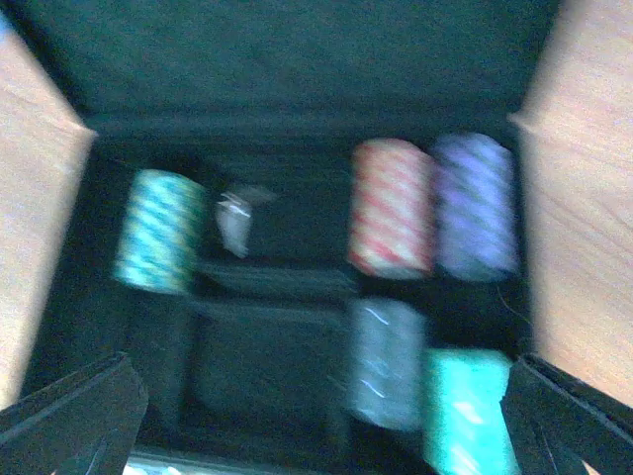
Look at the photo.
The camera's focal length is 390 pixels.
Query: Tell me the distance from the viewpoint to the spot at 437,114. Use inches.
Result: 8.9 inches
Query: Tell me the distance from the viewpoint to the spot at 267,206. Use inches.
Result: 10.5 inches
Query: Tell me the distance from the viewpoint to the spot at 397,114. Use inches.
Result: 9.1 inches
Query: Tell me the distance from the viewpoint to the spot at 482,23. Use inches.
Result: 7.5 inches
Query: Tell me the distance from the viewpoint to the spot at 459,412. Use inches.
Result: 7.2 inches
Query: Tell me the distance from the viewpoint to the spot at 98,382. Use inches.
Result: 3.0 inches
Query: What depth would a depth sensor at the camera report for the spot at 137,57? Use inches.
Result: 9.1 inches
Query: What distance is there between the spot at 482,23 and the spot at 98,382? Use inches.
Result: 8.6 inches
